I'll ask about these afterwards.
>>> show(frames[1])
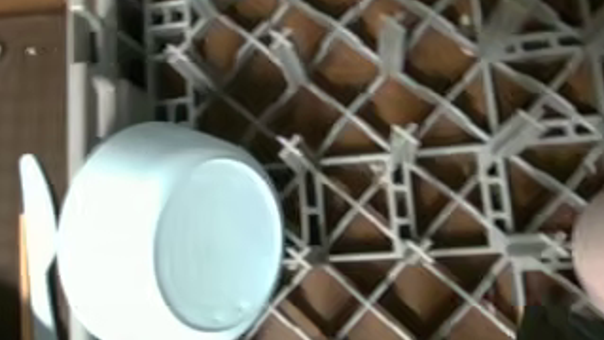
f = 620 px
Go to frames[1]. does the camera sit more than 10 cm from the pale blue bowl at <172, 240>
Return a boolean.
True
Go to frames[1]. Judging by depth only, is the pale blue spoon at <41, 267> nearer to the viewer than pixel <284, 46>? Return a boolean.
False
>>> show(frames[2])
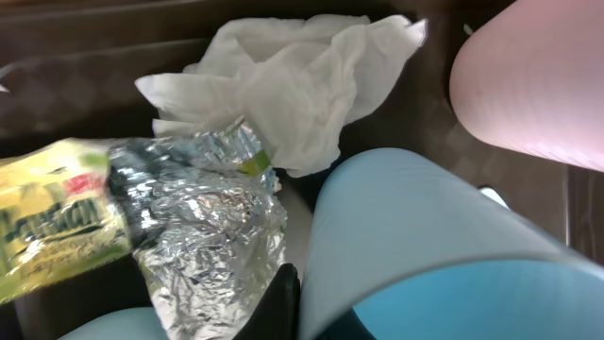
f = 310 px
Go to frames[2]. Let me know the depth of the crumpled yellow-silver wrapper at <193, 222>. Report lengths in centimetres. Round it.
11 cm
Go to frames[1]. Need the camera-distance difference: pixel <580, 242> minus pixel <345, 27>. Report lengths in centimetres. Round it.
-5 cm
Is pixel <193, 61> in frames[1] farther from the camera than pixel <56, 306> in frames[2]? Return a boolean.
True
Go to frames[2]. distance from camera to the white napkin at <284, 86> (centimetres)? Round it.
12 cm
